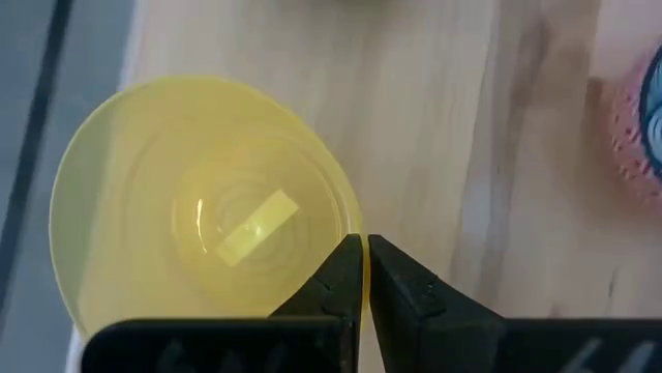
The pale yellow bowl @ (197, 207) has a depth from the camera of 6.4 in.
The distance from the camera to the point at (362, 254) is 3.6 in.
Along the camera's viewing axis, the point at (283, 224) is 6.3 in out.
